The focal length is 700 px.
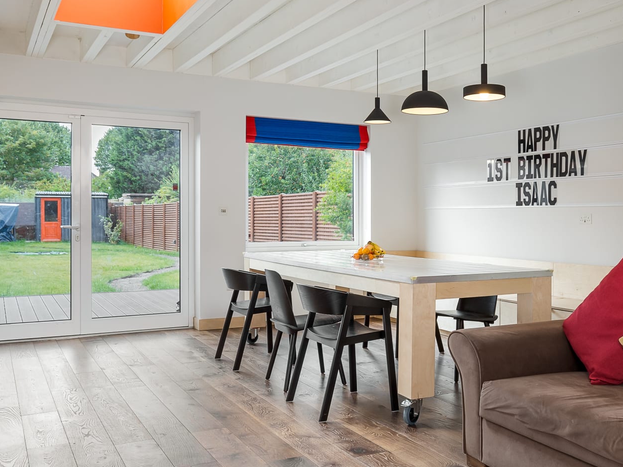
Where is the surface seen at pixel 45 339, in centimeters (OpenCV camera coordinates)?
(-225, 90, 644)

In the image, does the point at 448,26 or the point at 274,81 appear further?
the point at 274,81

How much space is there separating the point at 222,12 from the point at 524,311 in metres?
3.00

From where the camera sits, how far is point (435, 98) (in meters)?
4.68

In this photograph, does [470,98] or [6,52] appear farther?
[6,52]

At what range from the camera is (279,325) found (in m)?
4.52

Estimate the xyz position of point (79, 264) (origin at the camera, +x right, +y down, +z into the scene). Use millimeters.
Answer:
(-2006, 265, 6523)

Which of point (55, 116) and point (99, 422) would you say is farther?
point (55, 116)

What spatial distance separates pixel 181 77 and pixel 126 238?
5.09ft

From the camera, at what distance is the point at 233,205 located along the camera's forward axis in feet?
22.4

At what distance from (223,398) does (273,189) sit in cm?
326

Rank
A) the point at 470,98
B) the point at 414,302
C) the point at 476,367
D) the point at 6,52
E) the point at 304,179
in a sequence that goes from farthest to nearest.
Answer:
the point at 304,179 → the point at 6,52 → the point at 470,98 → the point at 414,302 → the point at 476,367

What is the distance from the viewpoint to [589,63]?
5200 millimetres

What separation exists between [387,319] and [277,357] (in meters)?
1.76

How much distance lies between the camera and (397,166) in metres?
7.55

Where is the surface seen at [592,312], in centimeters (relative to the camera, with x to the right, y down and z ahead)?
(122, 34, 289)

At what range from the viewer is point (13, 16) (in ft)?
18.2

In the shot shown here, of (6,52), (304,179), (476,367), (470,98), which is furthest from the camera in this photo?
(304,179)

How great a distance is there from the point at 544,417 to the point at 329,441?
49.8 inches

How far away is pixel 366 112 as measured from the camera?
739cm

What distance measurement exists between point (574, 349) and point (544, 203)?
2.98 m

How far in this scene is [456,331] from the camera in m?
3.01

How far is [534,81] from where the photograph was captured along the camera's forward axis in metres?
5.80
